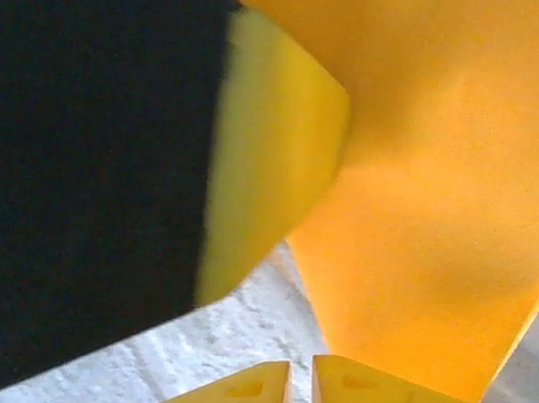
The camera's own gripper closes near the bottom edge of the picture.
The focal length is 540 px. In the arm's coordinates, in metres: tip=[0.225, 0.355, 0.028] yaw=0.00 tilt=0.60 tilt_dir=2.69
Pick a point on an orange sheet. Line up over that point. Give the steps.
Orange sheet: at (512, 10)
Where the gripper would land: (336, 353)
Offset right in the picture ≈ 0.029 m
Offset up in the picture ≈ 0.061 m
Picture right, in the arm's axes = (cos(yaw), sin(yaw)) = (cos(0.00), sin(0.00)) = (1.000, 0.000)
Picture up, in the arm's axes = (-sin(yaw), cos(yaw)) = (0.000, 1.000)
Move = offset right × picture right + offset up × picture up = 0.029 × (1.000, 0.000) + 0.061 × (0.000, 1.000) = (0.029, 0.061) m
New position = tip + move = (0.225, 0.355) + (0.029, 0.061) = (0.254, 0.416) m
Length of the move = √(0.029² + 0.061²) = 0.068 m
Already lined up (within 0.02 m)? 0.068 ≥ 0.02, so no
